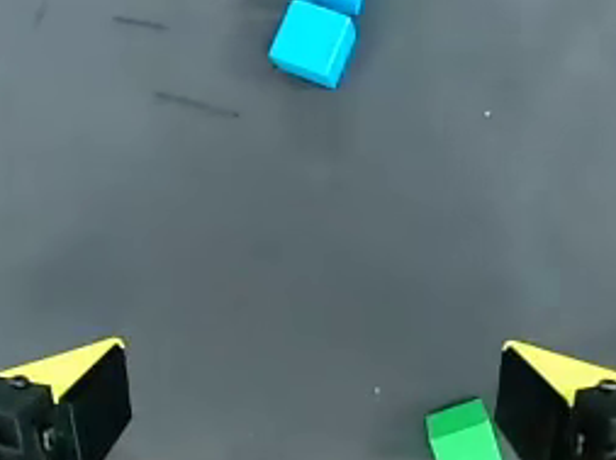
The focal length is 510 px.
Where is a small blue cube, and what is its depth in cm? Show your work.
Position in the image: (312, 47)
Opposite edges: (281, 29), (348, 57)
Size in the image = sqrt((348 - 281)^2 + (57 - 29)^2) = 73 px
Physical size ≈ 3.4 cm
Distance = focal length * physical size / size in the image = 510 * 3.4 / 73 = 23.8 cm
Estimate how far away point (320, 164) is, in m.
0.256
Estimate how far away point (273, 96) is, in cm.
26.2
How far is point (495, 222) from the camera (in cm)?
24.1
